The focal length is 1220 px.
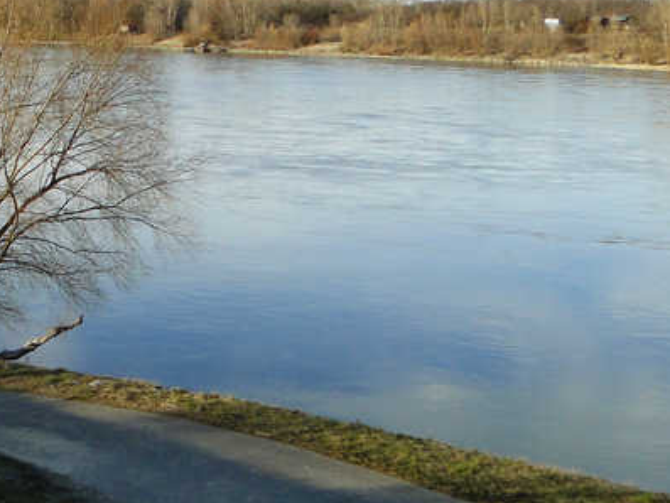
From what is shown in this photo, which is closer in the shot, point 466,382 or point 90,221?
point 466,382

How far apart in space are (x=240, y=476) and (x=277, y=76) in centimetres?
6931

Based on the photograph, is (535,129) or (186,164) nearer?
(186,164)

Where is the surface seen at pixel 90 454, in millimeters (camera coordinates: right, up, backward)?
(-2078, -1725, -10304)

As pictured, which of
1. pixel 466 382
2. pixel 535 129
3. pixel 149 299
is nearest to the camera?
pixel 466 382

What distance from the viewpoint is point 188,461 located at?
33.6 feet

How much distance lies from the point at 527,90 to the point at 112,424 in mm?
63868

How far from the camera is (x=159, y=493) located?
372 inches

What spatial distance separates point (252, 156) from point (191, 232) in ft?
40.4

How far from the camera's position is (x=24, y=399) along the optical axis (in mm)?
12053

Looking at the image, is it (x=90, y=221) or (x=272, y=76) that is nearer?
(x=90, y=221)

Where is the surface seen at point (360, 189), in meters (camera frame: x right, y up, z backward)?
(0.65, 1.62, -32.16)

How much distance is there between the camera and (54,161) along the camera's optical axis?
21199mm

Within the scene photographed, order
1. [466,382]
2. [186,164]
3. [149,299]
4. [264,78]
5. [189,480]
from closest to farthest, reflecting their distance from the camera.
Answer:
[189,480]
[466,382]
[149,299]
[186,164]
[264,78]

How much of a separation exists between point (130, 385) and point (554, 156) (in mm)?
29353

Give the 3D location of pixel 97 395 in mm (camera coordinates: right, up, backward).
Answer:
(-2400, -1454, -12234)

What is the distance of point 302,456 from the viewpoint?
34.8 ft

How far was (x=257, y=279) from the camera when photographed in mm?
22034

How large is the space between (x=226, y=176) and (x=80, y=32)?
12692mm

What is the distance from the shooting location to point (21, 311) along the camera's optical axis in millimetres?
20398

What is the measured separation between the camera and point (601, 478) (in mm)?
11731

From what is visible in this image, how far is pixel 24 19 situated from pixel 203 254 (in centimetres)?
610

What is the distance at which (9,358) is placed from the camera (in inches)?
682
